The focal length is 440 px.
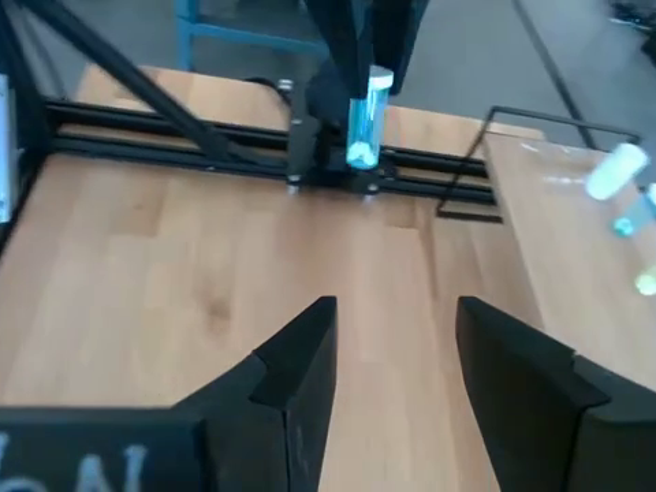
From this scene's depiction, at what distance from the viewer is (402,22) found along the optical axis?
0.842 ft

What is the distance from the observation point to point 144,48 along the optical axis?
6.808 ft

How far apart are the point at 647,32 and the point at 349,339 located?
4.272m

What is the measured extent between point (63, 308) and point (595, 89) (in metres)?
3.205

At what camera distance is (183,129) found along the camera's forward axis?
1.720 ft

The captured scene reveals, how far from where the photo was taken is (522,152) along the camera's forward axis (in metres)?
0.505

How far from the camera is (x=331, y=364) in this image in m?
0.096

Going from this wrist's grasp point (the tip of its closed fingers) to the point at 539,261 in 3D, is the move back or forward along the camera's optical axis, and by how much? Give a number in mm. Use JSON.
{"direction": "forward", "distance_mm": 308}

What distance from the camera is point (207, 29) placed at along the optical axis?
1965 mm

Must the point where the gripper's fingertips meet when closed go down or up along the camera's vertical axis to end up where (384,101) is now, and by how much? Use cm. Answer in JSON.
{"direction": "up", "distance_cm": 10.9}

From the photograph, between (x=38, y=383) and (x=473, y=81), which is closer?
(x=38, y=383)

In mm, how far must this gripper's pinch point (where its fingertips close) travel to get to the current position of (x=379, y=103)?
197

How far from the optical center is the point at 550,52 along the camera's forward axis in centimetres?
287.6

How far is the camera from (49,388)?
1.352 feet

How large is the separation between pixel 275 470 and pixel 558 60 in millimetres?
3438

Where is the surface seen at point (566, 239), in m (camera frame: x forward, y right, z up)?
(0.440, 0.248, 0.006)

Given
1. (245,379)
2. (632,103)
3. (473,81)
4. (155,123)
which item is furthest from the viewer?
(632,103)

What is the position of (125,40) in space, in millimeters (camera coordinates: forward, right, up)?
(2077, -956, 971)

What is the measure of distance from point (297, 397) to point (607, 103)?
128.49 inches

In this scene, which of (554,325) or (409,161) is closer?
(554,325)

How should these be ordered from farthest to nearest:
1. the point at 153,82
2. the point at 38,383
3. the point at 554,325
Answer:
the point at 153,82 → the point at 38,383 → the point at 554,325

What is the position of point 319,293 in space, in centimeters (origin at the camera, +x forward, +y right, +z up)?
(52.0, -1.0, -5.6)

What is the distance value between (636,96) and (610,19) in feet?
3.523

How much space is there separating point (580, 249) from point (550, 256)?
0.042 meters

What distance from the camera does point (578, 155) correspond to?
1.721 ft

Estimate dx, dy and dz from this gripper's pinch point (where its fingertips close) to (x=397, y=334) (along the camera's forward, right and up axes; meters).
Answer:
(0.402, 0.065, -0.086)

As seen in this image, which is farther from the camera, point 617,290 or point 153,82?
point 153,82
